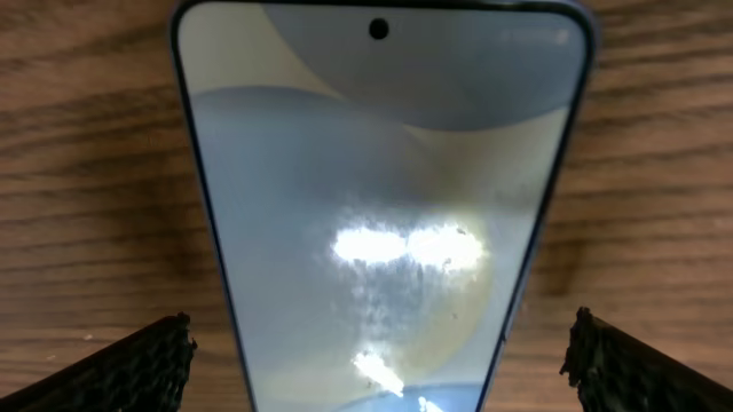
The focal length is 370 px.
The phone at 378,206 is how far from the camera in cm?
Depth: 8 cm.

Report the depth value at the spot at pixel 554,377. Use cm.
The spot at pixel 554,377 sits about 12 cm away.

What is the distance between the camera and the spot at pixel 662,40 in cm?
Its depth is about 7 cm.

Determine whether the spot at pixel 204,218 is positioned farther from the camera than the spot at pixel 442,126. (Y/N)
Y

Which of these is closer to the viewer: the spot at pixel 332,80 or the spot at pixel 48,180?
The spot at pixel 332,80, I think.

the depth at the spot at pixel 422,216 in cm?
Roughly 8 cm.

